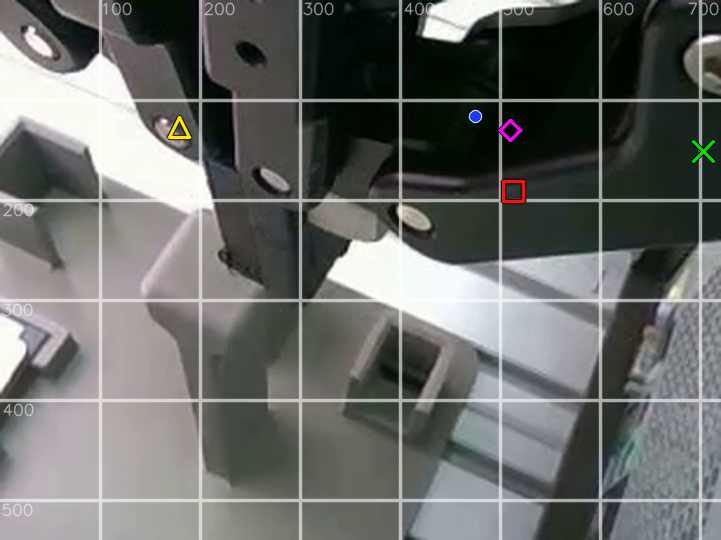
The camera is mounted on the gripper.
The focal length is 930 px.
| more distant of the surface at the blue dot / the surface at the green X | The surface at the blue dot |
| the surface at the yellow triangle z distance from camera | 4.9 in |
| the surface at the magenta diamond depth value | 4.1 in |
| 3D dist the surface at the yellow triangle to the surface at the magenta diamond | 1.8 in |
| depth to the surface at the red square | 3.9 in |
